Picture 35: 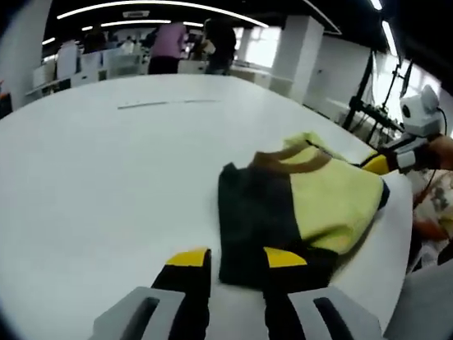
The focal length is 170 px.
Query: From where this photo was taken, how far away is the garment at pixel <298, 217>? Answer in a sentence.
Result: The garment at pixel <298, 217> is at a depth of 0.134 m.
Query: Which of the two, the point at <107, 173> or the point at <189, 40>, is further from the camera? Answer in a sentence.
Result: Of the point at <107, 173> and the point at <189, 40>, the one farther from the camera is the point at <189, 40>.
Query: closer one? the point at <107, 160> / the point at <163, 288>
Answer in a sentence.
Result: Checking the point at <107, 160> against the point at <163, 288>, the one with less depth is the point at <163, 288>.
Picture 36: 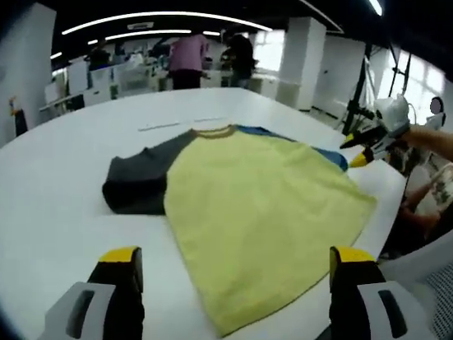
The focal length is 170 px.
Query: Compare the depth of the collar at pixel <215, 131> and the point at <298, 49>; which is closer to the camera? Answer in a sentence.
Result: In the depth comparison of the collar at pixel <215, 131> and the point at <298, 49>, the closer one is the collar at pixel <215, 131>.
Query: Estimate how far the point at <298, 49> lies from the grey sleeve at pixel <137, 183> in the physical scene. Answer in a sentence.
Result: The distance from the grey sleeve at pixel <137, 183> to the point at <298, 49> is 4.725 m.
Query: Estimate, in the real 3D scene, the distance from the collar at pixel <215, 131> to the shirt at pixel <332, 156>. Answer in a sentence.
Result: The direct distance between the collar at pixel <215, 131> and the shirt at pixel <332, 156> works out to 0.320 m.
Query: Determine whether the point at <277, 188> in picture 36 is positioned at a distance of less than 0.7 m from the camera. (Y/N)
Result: Y
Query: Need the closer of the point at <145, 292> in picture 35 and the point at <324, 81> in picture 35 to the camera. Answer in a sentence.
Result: Measured from the camera, the closer of the point at <145, 292> in picture 35 and the point at <324, 81> in picture 35 is the point at <145, 292> in picture 35.
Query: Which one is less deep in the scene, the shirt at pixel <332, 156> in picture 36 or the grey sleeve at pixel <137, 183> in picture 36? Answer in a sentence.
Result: Comparing the shirt at pixel <332, 156> in picture 36 with the grey sleeve at pixel <137, 183> in picture 36, the nearer to the camera is the grey sleeve.
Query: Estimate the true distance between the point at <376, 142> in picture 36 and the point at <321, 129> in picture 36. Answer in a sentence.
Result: The distance of the point at <376, 142> in picture 36 from the point at <321, 129> in picture 36 is about 0.371 m.
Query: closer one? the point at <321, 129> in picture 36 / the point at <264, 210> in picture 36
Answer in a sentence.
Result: Between the point at <321, 129> in picture 36 and the point at <264, 210> in picture 36, the one that comes first in depth is the point at <264, 210> in picture 36.
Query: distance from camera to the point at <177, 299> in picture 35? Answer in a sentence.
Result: The point at <177, 299> in picture 35 lies at roughly 0.055 m from the camera.
